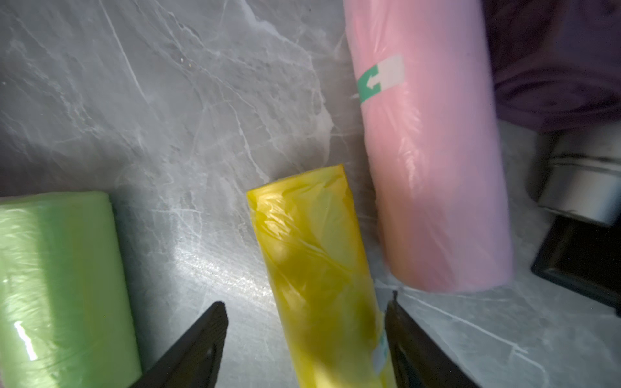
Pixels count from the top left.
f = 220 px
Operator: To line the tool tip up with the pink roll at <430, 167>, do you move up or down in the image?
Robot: up
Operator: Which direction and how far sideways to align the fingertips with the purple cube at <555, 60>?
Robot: right 8.1 centimeters
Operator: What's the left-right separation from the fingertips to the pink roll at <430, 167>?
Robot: right 4.7 centimeters
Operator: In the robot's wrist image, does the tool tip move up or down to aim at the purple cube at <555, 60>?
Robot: up
